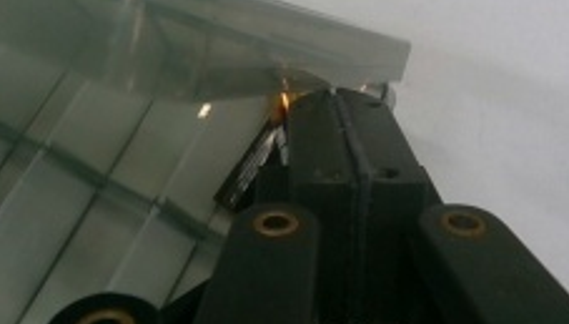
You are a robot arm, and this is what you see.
Assess if the point at (522, 134) is at a larger distance from the camera than the point at (392, 134).

yes

Please tell me the depth of the point at (159, 267) as seen from the camera. Measure in cm. Tell me briefly.

Around 19.8 centimeters.

From this vantage point, how far off is the point at (224, 146) (cm)? Answer in a sentence.

That's 19.7 centimeters.

